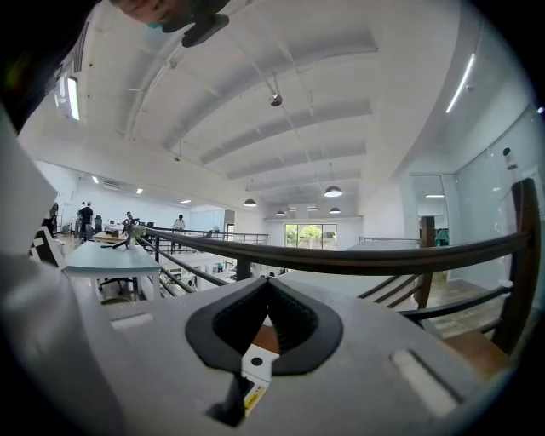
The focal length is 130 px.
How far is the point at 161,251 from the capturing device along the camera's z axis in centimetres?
113.7

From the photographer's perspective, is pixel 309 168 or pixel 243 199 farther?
pixel 243 199

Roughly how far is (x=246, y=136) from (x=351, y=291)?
13.670 feet

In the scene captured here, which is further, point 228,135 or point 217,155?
point 217,155

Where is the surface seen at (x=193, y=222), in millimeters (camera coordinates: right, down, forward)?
(-3260, 315, 4993)

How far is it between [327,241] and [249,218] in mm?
3734

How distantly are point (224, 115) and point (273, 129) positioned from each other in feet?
4.195

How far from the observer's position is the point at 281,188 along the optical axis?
560.1 centimetres

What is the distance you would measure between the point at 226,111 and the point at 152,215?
15.228 feet

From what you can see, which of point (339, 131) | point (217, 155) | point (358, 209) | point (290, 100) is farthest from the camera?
point (358, 209)

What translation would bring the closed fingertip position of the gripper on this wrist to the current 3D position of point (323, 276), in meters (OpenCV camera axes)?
(0.753, 0.810, 1.533)

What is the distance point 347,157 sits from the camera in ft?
11.465

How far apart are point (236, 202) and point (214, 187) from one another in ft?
3.707

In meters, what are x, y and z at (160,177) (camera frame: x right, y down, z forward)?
(-3.517, -1.211, 3.286)

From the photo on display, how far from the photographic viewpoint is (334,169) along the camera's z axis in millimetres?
4213

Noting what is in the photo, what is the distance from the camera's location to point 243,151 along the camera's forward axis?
3.771 meters

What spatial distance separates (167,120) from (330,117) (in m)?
3.943

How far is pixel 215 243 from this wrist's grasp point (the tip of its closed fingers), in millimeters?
643

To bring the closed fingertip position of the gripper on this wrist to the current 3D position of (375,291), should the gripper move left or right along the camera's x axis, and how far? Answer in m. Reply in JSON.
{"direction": "right", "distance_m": 1.407}

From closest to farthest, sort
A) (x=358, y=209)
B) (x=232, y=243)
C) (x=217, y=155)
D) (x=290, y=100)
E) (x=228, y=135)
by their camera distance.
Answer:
(x=232, y=243), (x=290, y=100), (x=228, y=135), (x=217, y=155), (x=358, y=209)

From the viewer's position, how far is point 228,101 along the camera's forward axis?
196.7 cm

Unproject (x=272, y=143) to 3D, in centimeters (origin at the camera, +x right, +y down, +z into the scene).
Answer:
(5.0, -208.7, 344.2)

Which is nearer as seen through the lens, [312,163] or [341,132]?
[341,132]

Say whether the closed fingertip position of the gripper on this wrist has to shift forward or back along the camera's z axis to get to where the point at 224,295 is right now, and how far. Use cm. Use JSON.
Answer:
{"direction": "back", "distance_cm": 4.0}

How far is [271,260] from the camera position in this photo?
489mm

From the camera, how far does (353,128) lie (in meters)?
2.541

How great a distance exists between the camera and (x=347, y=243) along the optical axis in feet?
17.461
